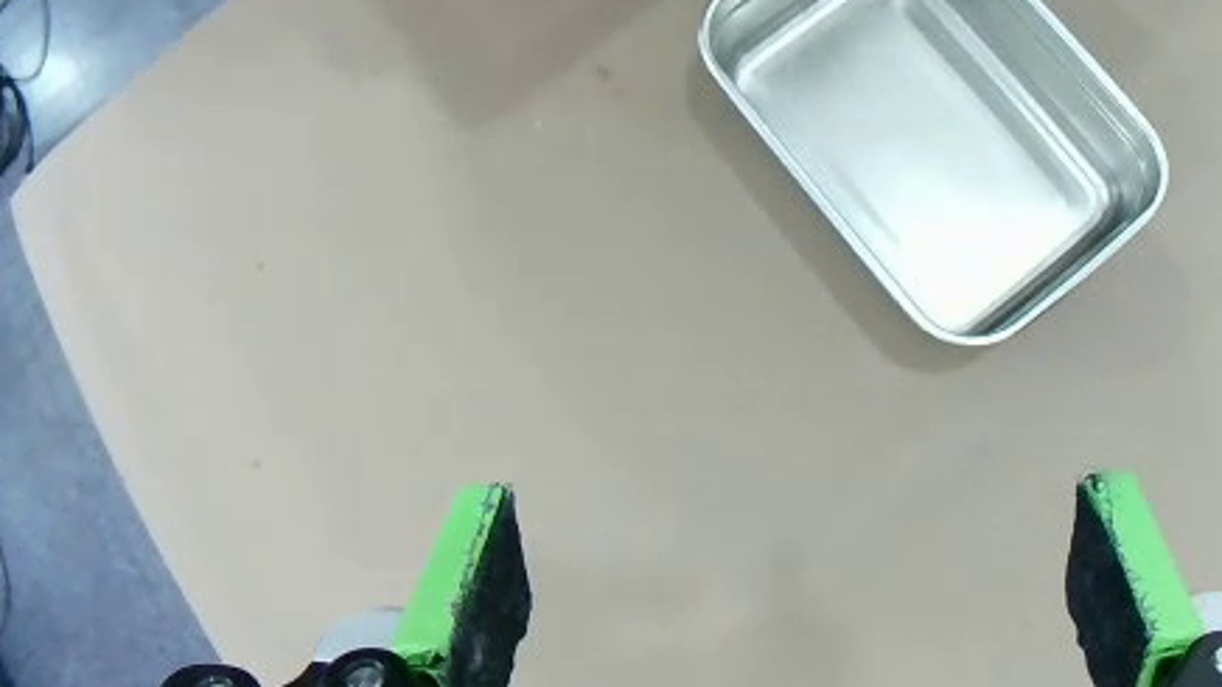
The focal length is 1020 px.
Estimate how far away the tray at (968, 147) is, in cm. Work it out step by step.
True span ≈ 12.9 cm
Edge pixels: (820, 205), (1047, 13)
Apparent span = √((1047 - 820)² + (205 - 13)²) = 297 px
Depth = focal length · true span / apparent span = 1020 · 12.9 / 297 = 44.3 cm
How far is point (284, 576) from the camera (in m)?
0.415
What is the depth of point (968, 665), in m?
0.396
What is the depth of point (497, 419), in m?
0.429
